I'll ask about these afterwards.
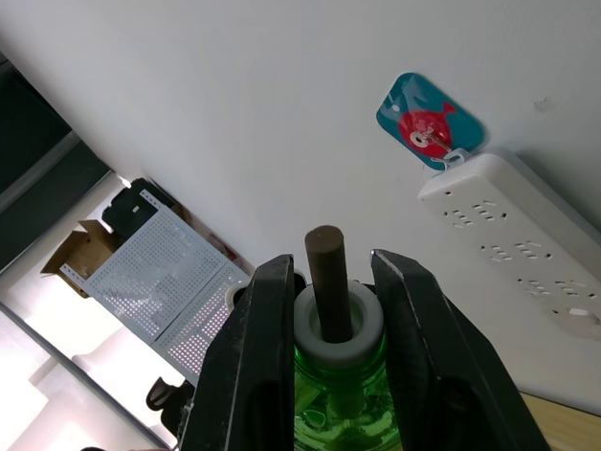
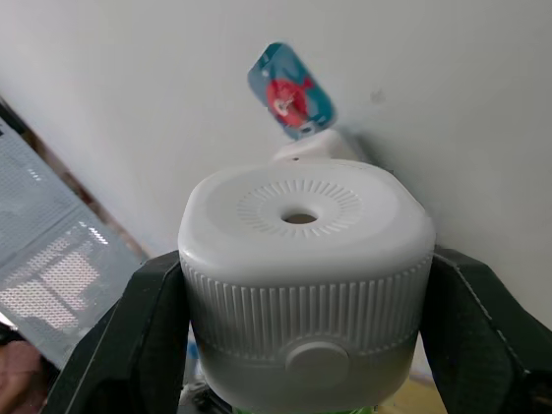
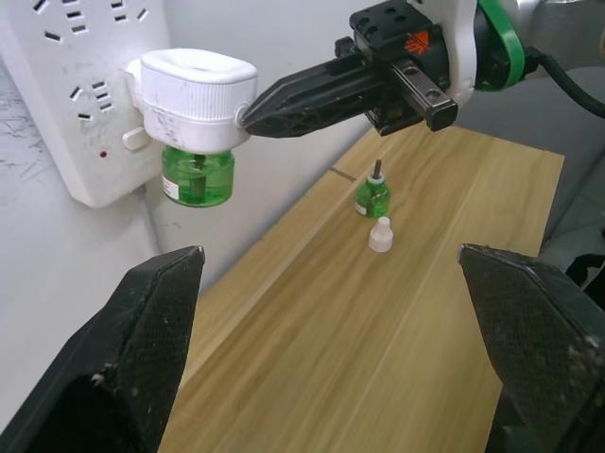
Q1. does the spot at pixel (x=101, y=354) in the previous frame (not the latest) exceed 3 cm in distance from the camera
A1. Yes.

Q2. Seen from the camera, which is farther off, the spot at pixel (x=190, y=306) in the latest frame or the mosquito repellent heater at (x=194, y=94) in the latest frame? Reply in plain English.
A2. The mosquito repellent heater at (x=194, y=94) in the latest frame is deeper.

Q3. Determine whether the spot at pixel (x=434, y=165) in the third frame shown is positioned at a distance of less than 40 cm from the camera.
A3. No.

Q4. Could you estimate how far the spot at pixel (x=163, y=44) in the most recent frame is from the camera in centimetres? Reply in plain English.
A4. About 21.7 cm.

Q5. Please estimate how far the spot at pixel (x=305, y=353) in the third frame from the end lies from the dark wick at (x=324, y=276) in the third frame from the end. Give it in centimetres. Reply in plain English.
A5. Roughly 1.8 cm in a straight line.

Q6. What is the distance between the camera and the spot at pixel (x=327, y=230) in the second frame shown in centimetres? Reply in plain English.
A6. Roughly 7.9 cm.

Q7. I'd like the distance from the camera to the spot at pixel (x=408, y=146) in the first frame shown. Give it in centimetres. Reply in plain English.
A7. Roughly 27.2 cm.

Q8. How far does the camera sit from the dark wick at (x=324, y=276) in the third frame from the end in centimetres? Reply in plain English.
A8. Depth: 7.8 cm.

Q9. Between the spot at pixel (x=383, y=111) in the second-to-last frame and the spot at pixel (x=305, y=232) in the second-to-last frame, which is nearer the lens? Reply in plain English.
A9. The spot at pixel (x=305, y=232) in the second-to-last frame is in front.

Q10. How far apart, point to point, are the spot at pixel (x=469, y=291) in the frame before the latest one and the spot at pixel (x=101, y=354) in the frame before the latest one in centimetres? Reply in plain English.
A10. 6.5 cm or so.

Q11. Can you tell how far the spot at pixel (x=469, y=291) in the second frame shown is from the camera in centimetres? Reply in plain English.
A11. The depth is 7.0 cm.

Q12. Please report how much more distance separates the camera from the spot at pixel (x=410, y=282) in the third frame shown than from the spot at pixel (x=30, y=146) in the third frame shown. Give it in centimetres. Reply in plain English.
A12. The spot at pixel (x=410, y=282) in the third frame shown is farther by 20.5 cm.

